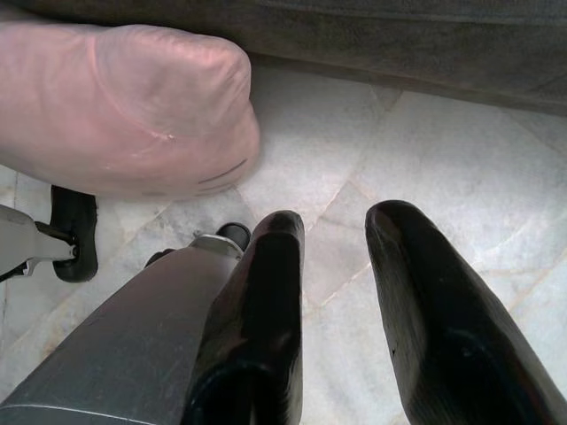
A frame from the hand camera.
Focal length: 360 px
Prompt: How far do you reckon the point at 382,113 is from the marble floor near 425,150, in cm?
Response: Looks like 9.7 centimeters.

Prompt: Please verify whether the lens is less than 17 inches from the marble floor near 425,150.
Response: no

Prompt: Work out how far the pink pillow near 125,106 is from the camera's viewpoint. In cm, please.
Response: Somewhere near 32.1 centimeters.

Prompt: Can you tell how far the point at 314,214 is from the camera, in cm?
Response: It's about 61.5 centimeters away.

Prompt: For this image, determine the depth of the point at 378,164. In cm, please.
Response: Estimated at 61.2 centimeters.

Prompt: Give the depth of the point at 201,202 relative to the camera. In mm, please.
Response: That's 612 millimeters.

